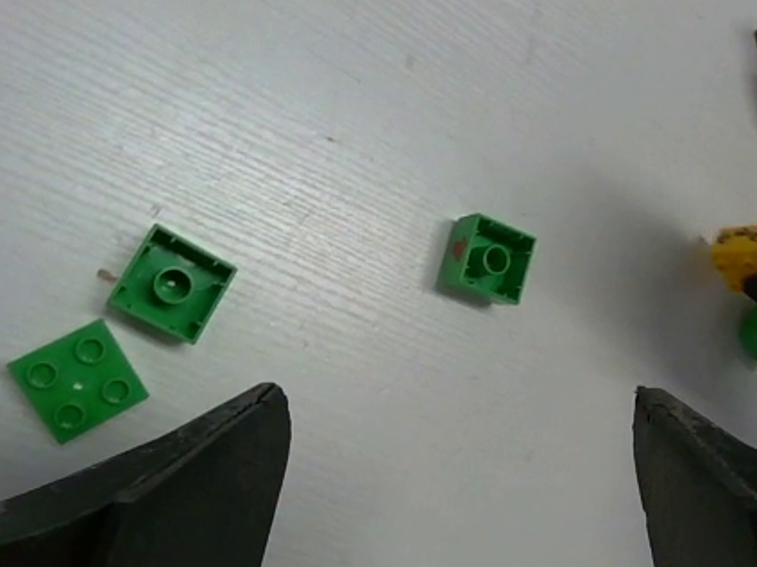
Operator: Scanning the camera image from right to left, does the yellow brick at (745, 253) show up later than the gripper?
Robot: no
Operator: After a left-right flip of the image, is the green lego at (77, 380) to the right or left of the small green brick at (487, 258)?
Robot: right
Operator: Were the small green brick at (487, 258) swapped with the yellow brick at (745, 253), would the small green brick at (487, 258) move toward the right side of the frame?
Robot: yes
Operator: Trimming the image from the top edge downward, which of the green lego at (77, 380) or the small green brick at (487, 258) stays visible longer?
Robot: the green lego
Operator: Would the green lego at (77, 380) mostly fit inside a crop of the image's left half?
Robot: yes
